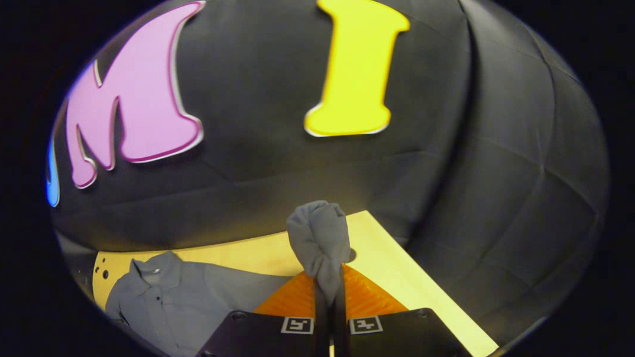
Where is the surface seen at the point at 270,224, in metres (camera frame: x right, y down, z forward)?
(-0.109, 0.119, 0.415)

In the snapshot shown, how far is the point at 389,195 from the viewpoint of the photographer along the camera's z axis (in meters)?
0.484

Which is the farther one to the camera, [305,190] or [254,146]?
[305,190]

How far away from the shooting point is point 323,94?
9.48 inches

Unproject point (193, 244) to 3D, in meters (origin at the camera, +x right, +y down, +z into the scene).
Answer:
(-0.319, 0.185, 0.378)

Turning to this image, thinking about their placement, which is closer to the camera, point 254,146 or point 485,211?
point 254,146

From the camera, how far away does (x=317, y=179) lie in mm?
362

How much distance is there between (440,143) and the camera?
398mm

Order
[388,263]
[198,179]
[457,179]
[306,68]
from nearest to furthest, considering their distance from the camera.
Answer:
[306,68]
[198,179]
[388,263]
[457,179]

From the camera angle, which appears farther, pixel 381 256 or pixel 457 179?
pixel 457 179

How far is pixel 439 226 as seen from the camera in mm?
519

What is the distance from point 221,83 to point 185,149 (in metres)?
0.119

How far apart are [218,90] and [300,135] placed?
14.3 centimetres

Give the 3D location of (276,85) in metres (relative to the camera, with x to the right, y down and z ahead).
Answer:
(-0.054, -0.137, 0.216)

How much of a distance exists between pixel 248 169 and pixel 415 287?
1.298 feet

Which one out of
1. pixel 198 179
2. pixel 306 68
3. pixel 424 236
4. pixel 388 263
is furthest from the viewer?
pixel 424 236

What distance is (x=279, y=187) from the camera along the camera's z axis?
0.343m

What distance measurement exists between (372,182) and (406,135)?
148mm

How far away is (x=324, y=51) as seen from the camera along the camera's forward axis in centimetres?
19.4

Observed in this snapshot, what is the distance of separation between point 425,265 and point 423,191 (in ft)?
1.232

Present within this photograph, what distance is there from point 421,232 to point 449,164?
0.303m

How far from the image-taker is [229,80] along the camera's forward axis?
18.9cm

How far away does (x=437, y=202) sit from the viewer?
1.701 feet
